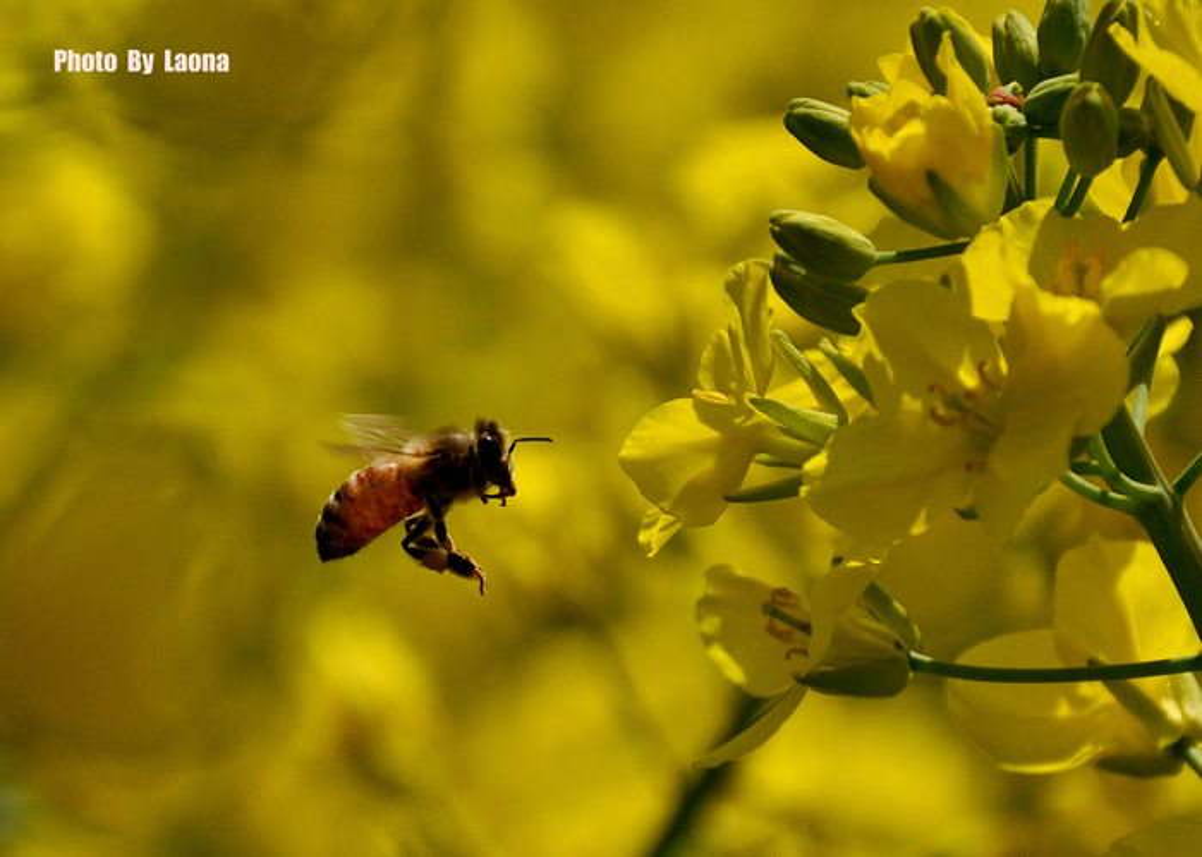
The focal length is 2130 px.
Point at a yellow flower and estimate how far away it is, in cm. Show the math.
Pixel: (964, 411)
Opposite edges: (813, 507), (1104, 325)
Size in pixels = sqrt((1104 - 813)**2 + (507 - 325)**2) = 343 px
Actual size ~ 1.8 cm
Depth = focal length * actual size / size in pixels = 2130 * 1.8 / 343 = 11.2 cm
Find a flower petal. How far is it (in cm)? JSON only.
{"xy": [890, 476], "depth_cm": 11.0}
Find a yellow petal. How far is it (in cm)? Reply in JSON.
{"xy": [756, 730], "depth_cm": 12.3}
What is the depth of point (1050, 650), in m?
0.129
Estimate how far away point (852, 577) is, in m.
0.117
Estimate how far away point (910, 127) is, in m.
0.113
